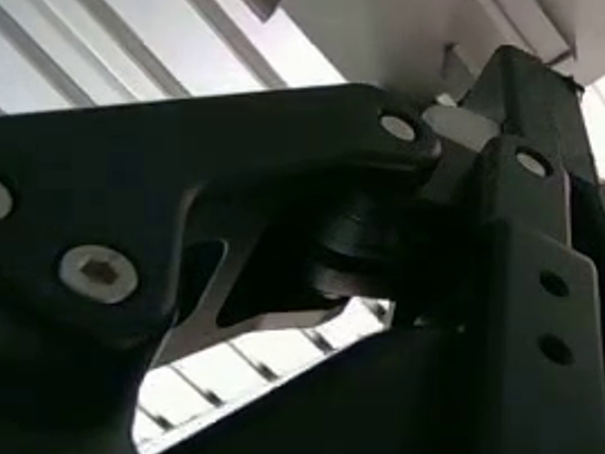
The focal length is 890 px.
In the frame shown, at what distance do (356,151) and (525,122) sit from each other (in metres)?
0.044

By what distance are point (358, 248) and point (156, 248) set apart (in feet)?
0.115

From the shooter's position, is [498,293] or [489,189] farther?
[489,189]

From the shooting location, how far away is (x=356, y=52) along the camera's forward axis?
14.41 inches

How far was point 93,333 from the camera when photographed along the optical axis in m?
0.075

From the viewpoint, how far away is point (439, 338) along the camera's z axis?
0.299ft

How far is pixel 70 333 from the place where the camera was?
7.5 cm

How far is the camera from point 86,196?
86 mm

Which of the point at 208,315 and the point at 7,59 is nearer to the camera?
the point at 208,315

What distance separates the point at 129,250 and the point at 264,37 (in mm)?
308

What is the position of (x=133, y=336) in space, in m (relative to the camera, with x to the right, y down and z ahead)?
(-0.013, 0.009, 0.076)

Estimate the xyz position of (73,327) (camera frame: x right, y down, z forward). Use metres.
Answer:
(-0.017, 0.008, 0.075)

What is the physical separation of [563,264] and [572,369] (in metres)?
0.018

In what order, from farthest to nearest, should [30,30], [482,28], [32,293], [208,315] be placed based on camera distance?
[30,30] > [482,28] > [208,315] > [32,293]

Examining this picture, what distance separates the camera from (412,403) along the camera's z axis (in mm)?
83

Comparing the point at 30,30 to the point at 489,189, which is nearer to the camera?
the point at 489,189

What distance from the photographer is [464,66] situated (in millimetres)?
355

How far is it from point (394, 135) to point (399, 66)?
0.850 feet

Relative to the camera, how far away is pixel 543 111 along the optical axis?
147mm

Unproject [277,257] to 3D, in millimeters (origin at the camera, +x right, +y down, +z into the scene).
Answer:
(-3, 4, 112)

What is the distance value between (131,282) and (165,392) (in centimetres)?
45.8

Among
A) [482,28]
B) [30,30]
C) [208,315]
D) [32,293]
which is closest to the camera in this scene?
[32,293]

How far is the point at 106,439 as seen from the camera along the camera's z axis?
3.15 inches
